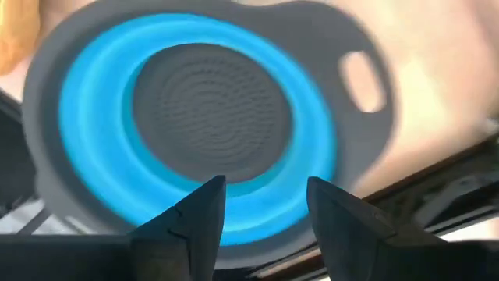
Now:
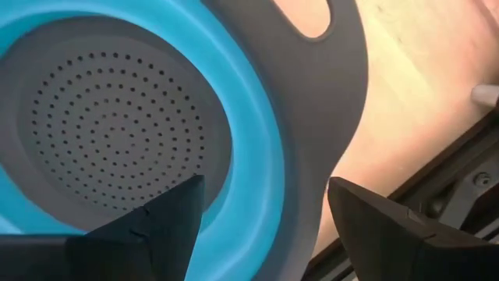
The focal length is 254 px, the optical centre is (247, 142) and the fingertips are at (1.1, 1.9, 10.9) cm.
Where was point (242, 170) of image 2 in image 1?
[300, 154]
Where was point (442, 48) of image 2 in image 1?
[463, 89]
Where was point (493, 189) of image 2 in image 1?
[469, 194]
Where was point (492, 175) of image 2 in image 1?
[471, 184]
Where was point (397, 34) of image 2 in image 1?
[430, 74]
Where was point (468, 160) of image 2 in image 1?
[458, 171]
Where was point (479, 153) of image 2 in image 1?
[466, 169]
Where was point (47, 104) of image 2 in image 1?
[168, 88]
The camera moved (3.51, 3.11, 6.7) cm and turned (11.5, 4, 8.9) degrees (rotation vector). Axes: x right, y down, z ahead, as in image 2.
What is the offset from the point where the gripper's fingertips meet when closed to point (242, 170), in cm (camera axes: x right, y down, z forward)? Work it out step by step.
Match in image 1: (300, 154)
Lens distortion: small
Without the rotation = (300, 154) rotated by (-11.5, -4, -8.9) degrees = (288, 198)
Shift in x = 288 - 242 = 46 px
Pixels from centre = 288 - 247 = 41 px
Depth = (focal length * move right - pixels from centre * move ahead) / shift = (254 * 3.51 - 41 * 6.7) / 46 = (891.54 - 274.7) / 46 = 616.84 / 46 = 13.4 cm
Right of the camera = (x - centre x) * depth / focal length = (242 - 247) * 13.4 / 254 = -0.3 cm
Down from the camera = (y - centre y) * depth / focal length = (170 - 142) * 13.4 / 254 = 1.5 cm
From the fingertips = (right, down, depth) - fingertips = (-0.3, 1.5, 13.4) - (1.1, 1.9, 10.9) = (-1.4, -0.4, 2.5) cm
If I closed now, would that point be between the fingertips? no
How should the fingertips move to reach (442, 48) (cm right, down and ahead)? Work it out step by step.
Match in image 1: (463, 89)
Lens distortion: small
Without the rotation = (463, 89) rotated by (-11.5, -4, -8.9) degrees = (422, 113)
Shift in y = 113 - 48 = 65 px
Pixels from centre = 113 - 142 = -29 px
Depth = (focal length * move down - pixels from centre * move ahead) / shift = (254 * 3.11 - (-29) * 6.7) / 65 = (789.94 - (-194.3)) / 65 = 984.24 / 65 = 15.1 cm
Right of the camera: about 11.8 cm
Down from the camera: about -5.7 cm
From the fingertips = (right, down, depth) - fingertips = (11.8, -5.7, 15.1) - (1.1, 1.9, 10.9) = (10.7, -7.6, 4.2) cm
If I closed now, would that point be between the fingertips? no
